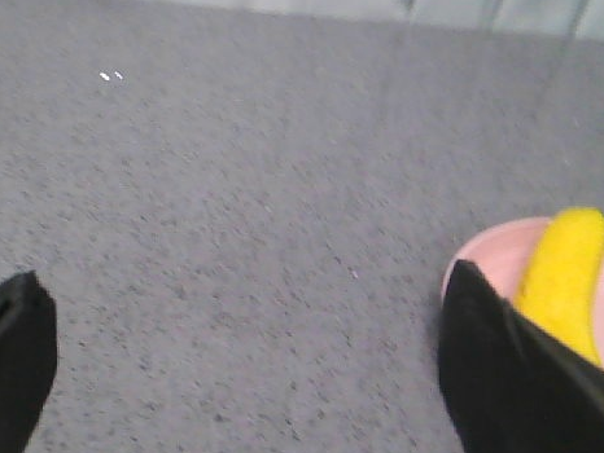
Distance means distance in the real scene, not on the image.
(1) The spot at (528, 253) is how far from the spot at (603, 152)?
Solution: roughly 0.193 meters
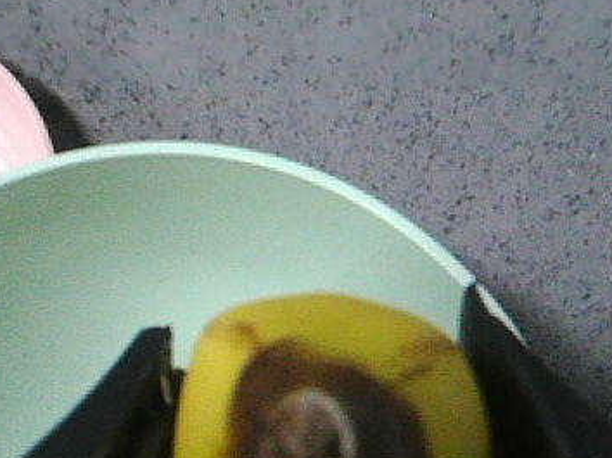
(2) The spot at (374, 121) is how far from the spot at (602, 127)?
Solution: roughly 0.082 meters
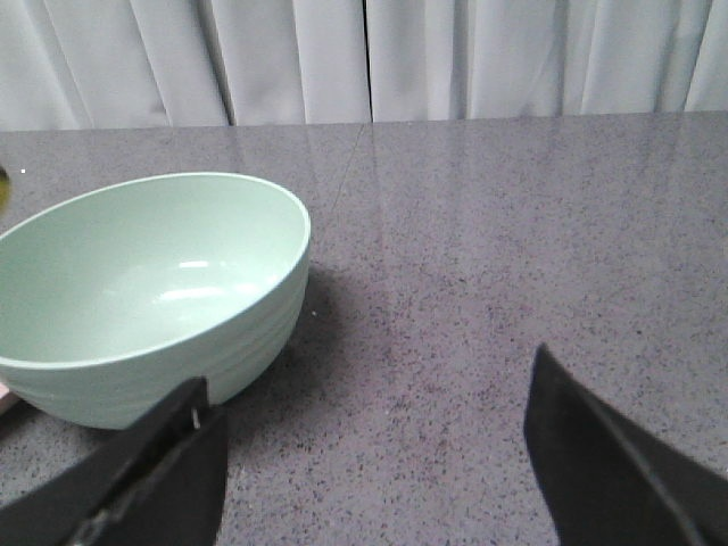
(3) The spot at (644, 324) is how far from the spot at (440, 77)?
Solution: roughly 0.435 meters
